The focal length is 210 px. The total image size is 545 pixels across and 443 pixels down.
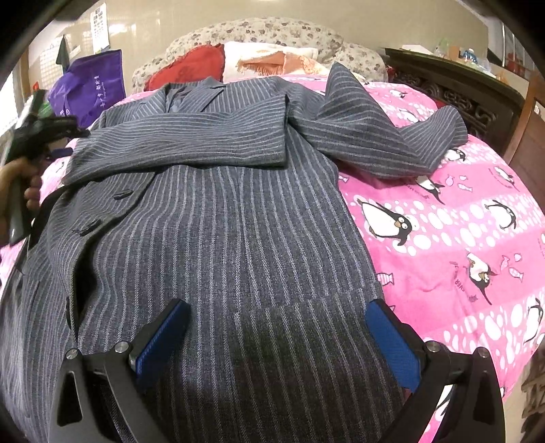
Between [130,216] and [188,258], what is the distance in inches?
2.48

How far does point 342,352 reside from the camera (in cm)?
8.6

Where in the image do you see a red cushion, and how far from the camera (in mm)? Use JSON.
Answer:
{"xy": [184, 71], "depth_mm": 616}

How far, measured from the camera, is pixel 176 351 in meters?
0.085

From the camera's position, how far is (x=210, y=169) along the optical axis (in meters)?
0.180

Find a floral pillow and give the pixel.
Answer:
(272, 30)

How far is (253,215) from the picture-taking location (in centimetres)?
13.9

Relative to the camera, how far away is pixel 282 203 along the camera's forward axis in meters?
0.149

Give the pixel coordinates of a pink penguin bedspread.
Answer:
(459, 238)

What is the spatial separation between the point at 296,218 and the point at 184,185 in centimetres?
10.0

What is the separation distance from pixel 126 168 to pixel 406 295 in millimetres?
291

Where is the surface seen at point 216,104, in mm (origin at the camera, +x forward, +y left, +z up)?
(273, 91, 215)

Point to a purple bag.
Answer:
[91, 85]

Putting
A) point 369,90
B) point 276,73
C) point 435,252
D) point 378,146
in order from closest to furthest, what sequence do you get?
point 435,252
point 378,146
point 369,90
point 276,73

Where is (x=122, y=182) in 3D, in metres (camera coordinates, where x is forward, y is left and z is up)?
(0.178, 0.164, 0.063)

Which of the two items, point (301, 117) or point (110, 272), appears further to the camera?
point (301, 117)

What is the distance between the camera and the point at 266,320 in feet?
0.317

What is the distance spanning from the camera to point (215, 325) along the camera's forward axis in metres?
0.096

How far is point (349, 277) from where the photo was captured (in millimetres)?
111

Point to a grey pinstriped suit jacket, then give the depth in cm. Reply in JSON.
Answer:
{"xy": [238, 222], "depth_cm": 13.4}

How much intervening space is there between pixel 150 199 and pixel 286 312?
14.4 centimetres

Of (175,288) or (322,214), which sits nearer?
(175,288)
